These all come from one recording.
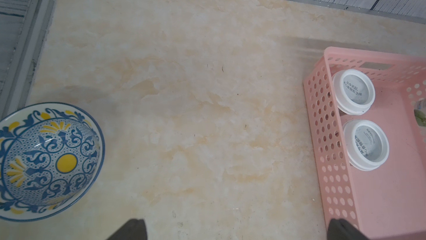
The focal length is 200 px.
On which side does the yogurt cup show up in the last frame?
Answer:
Right
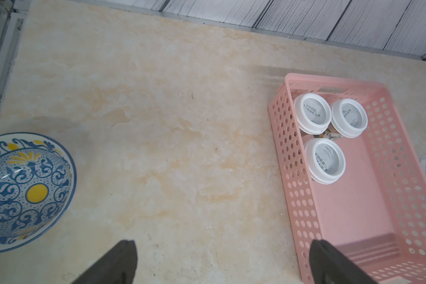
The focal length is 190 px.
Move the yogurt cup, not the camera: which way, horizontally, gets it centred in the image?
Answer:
Left
